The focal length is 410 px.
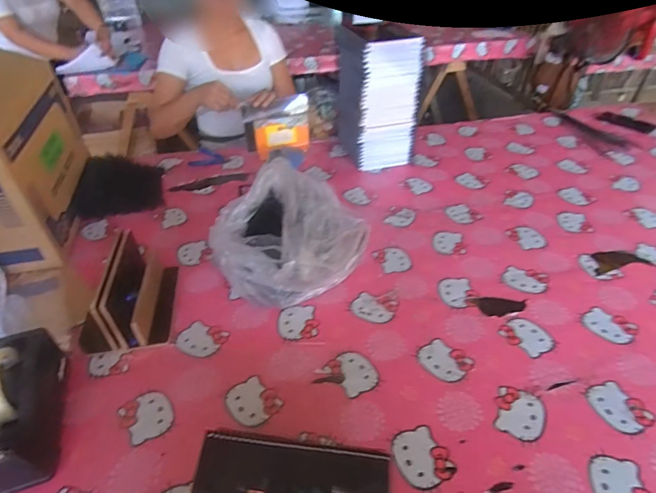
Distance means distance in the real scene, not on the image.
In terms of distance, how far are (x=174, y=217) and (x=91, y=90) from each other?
4.794ft

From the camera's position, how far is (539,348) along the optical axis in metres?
0.705

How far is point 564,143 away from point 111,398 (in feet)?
4.648

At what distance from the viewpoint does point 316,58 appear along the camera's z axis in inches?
87.29

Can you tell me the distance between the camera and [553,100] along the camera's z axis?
2.273 m

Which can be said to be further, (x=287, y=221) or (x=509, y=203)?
(x=509, y=203)

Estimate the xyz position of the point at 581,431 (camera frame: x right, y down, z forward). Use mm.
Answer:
(368, 268, 590)

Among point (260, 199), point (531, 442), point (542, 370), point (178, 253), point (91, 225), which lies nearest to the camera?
point (531, 442)

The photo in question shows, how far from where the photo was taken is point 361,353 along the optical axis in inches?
27.41

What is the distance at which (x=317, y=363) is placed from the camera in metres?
0.684

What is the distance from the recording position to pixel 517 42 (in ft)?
8.114

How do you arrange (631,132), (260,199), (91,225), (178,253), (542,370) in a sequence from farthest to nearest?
(631,132)
(91,225)
(178,253)
(260,199)
(542,370)

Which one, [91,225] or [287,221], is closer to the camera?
[287,221]

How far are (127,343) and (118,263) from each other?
14.1cm

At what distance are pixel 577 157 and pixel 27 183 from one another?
144.2 centimetres

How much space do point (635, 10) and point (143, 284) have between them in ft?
6.928

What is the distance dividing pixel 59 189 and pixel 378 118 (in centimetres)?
79.8

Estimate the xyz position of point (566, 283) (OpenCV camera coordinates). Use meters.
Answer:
(0.482, 0.074, 0.821)

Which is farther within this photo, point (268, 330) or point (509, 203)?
point (509, 203)

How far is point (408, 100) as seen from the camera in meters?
1.109

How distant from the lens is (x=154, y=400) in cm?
64.0

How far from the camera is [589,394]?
0.642 meters

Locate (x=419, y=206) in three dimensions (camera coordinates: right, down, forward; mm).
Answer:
(235, -103, 1048)
